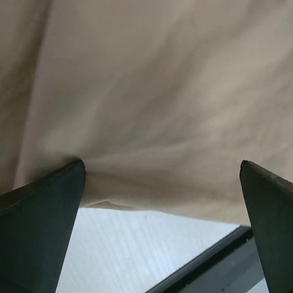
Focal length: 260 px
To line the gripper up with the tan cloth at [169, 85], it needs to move 5 mm right.
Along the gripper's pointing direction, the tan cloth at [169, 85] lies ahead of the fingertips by 43 mm.
